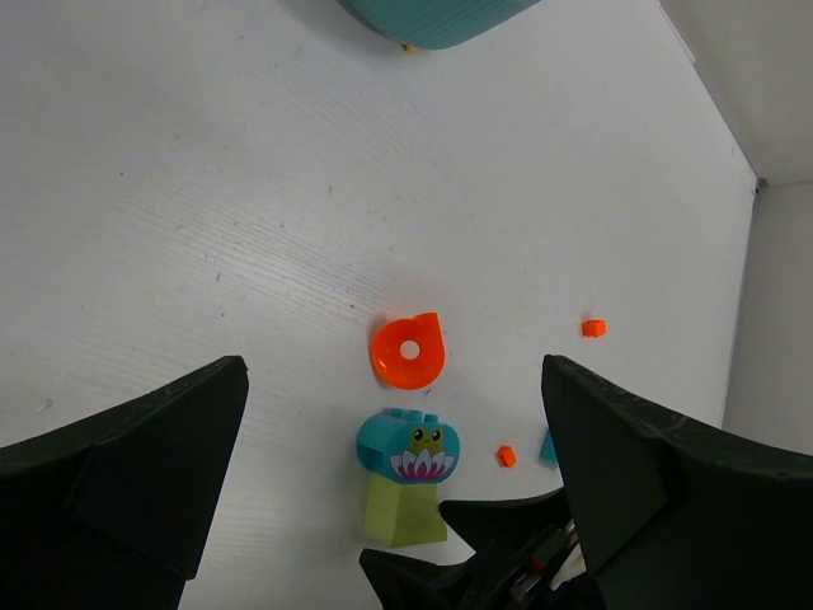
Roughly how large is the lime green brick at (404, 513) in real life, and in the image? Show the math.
Real span: about 4.9 cm
Endpoints: (366, 507), (441, 519)
Apparent span = sqrt((441 - 366)^2 + (519 - 507)^2) = 76 px
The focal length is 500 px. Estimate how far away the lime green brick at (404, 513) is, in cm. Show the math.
Depth = focal length * real span / apparent span = 500 * 4.9 / 76 = 32.2 cm
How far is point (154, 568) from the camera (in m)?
0.098
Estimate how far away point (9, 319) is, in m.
0.207
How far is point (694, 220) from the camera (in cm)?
64.1
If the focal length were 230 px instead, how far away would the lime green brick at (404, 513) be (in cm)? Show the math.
Depth = focal length * real span / apparent span = 230 * 4.9 / 76 = 14.8 cm
